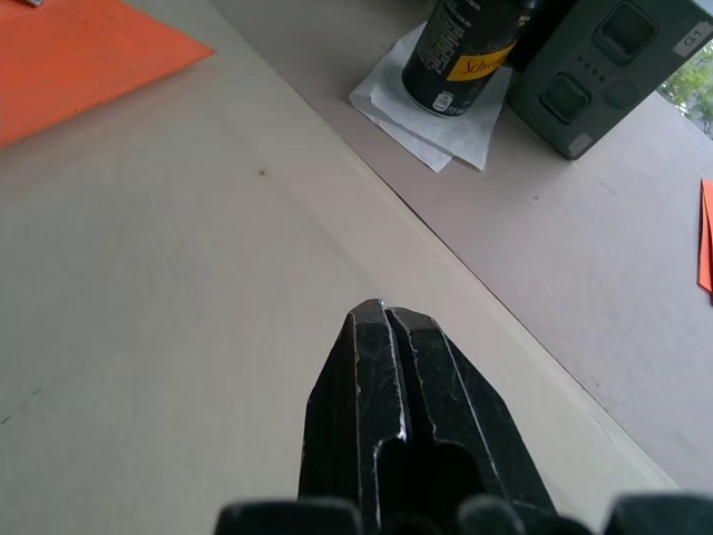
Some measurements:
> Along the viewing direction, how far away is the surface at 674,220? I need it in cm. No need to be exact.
38
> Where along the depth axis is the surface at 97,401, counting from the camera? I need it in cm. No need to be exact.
16
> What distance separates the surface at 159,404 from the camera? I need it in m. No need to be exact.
0.17
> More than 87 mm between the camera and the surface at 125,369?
yep
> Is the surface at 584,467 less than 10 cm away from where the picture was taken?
nope
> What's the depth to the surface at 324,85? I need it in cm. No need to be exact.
30
